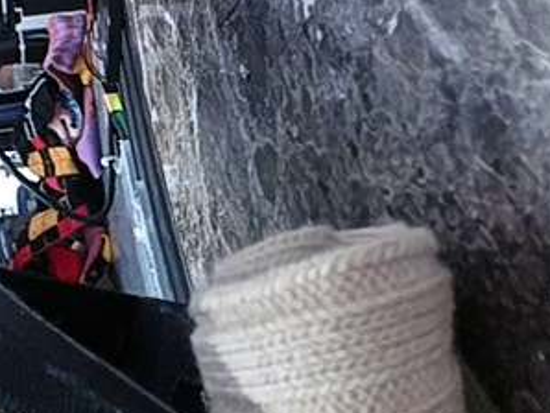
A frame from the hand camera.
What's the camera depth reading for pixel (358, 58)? 4.3 inches.
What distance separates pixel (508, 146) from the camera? 2.9 inches.
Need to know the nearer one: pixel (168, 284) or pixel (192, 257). Pixel (192, 257).
